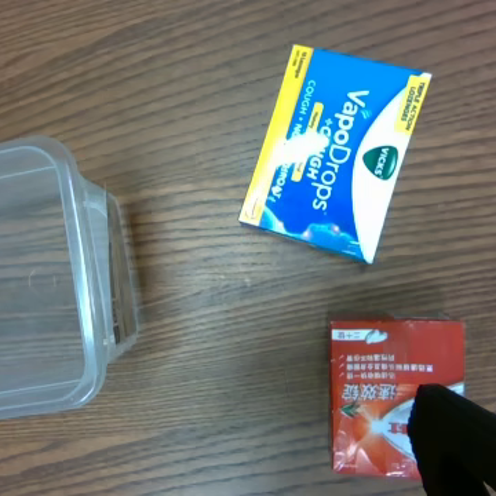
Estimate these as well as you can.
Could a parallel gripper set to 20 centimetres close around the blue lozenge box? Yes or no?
Yes
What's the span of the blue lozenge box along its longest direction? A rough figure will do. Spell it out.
Eleven centimetres
